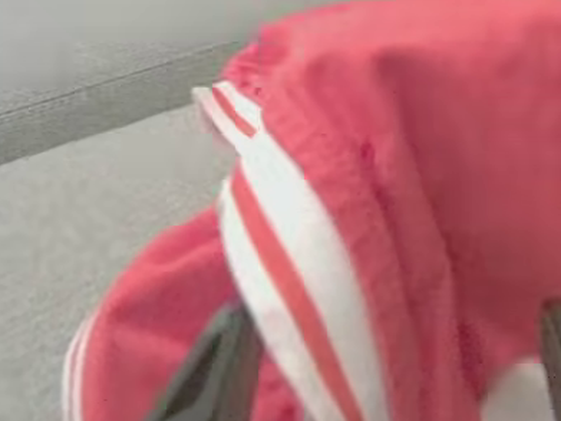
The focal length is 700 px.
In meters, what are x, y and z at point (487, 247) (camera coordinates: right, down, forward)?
(0.033, 0.006, 0.110)

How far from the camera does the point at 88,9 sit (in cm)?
57.1

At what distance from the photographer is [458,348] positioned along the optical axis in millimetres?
108

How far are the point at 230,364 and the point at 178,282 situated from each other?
0.110ft

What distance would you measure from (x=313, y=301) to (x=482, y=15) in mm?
55

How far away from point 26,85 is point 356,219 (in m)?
0.449

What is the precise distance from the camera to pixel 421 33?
0.107 m

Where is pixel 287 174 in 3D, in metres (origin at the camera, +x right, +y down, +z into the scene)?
(0.001, -0.005, 0.101)

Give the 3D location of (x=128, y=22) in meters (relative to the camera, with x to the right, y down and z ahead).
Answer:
(-0.109, -0.138, 0.555)

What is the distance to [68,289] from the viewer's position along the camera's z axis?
21.7 centimetres

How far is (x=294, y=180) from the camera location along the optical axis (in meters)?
0.100

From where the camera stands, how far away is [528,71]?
0.347ft

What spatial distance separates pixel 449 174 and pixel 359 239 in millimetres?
21

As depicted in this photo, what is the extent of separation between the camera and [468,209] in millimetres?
108

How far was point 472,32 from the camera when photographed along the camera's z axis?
107 millimetres

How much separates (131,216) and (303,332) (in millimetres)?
169

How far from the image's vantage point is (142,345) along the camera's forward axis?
0.119 metres

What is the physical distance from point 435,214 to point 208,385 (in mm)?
45
